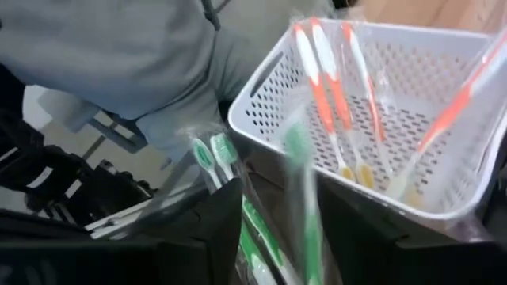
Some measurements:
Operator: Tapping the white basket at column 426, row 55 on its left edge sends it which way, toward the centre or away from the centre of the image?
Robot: Away from the centre.
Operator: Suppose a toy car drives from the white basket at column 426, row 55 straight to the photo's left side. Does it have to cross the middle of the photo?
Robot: Yes.
